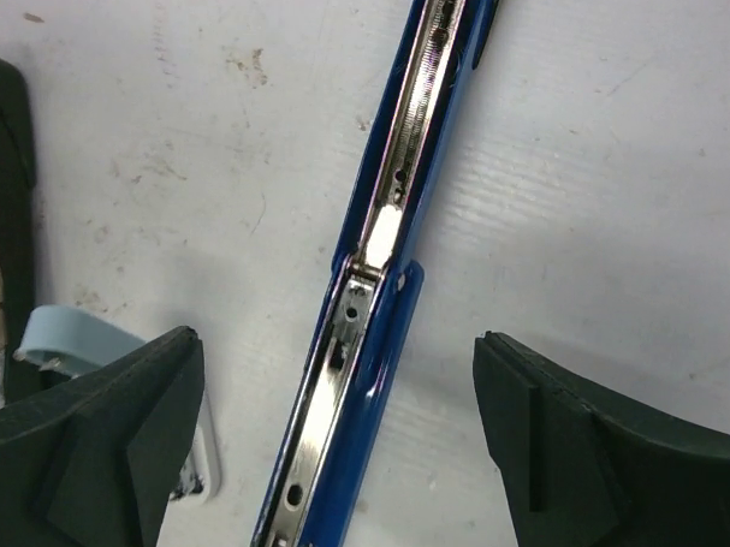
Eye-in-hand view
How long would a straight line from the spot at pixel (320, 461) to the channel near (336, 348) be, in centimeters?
Approx. 4.2cm
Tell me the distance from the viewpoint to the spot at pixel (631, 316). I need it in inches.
Approx. 7.1in
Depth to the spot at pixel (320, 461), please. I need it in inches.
Approx. 7.4in
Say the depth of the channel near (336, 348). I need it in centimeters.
Approx. 18.3cm
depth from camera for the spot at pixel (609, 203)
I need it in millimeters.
Approx. 181mm
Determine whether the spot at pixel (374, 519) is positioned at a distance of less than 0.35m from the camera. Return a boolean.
True
